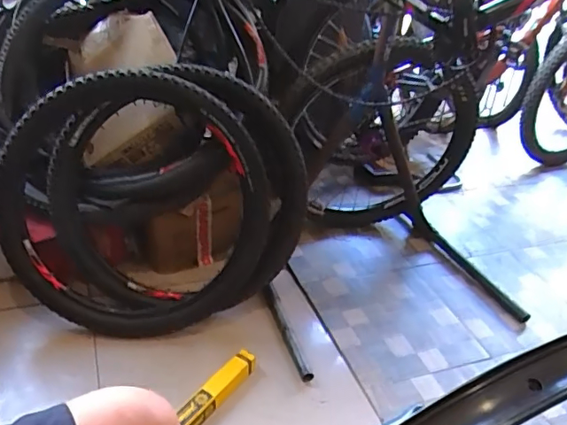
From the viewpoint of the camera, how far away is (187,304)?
137.9 cm

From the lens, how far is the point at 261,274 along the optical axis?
4.524 feet

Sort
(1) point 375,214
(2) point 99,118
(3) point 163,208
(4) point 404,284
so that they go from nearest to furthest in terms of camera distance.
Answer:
(2) point 99,118 → (3) point 163,208 → (4) point 404,284 → (1) point 375,214

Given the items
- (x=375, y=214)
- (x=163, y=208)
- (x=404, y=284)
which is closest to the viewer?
(x=163, y=208)

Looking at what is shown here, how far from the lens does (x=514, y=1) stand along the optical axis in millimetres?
1068

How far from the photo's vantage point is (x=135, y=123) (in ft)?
4.24

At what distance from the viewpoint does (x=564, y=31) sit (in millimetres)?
2145

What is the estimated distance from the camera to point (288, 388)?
4.160 feet

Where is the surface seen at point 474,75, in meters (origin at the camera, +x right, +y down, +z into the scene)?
(0.692, -0.496, 1.877)

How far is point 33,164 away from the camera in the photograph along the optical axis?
1306 millimetres

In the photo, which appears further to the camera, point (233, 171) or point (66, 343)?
point (233, 171)

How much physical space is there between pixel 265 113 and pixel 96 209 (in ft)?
1.64

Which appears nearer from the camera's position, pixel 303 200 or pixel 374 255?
pixel 303 200

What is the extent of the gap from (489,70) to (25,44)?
4.990ft

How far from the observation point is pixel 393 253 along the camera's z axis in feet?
5.74

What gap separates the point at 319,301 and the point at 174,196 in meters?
0.51

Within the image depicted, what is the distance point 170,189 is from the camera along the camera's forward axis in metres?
1.39

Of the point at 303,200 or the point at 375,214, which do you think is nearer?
the point at 303,200

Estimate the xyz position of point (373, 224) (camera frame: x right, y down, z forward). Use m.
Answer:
(0.326, 0.043, 1.874)

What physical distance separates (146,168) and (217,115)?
28.9 centimetres

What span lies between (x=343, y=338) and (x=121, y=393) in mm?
984

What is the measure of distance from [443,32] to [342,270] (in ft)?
2.63

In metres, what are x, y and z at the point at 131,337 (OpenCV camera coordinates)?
(-0.389, 0.321, 1.318)
